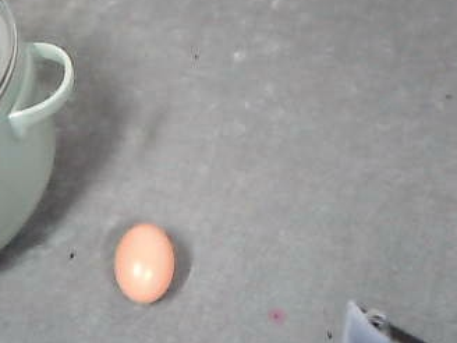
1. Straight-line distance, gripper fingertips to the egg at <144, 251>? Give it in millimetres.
Looks like 300 mm.
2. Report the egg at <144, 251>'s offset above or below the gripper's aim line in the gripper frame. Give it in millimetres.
Move the gripper 118 mm down.
